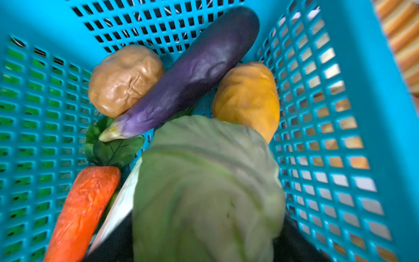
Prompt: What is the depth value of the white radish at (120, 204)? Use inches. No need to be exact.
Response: 5 inches, roughly.

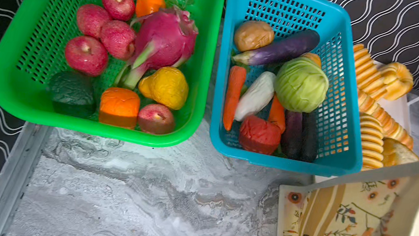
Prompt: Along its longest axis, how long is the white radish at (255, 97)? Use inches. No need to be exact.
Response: 5 inches end to end.

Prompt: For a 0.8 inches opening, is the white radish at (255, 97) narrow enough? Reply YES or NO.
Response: NO.

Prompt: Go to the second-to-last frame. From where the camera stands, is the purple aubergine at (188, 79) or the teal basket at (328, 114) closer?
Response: Looks like the teal basket.

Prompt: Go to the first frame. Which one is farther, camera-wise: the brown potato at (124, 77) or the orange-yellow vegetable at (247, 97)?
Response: I think the brown potato.

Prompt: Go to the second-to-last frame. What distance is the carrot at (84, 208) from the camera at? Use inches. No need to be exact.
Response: About 5 inches from the camera.

